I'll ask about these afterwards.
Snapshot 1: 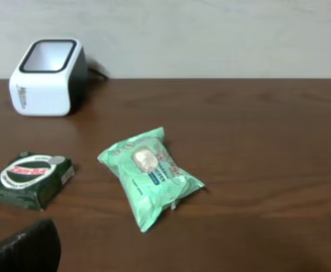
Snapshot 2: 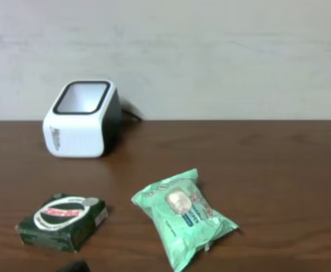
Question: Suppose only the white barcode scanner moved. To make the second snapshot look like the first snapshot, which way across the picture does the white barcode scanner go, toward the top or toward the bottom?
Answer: toward the top

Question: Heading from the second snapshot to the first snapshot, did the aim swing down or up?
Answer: down

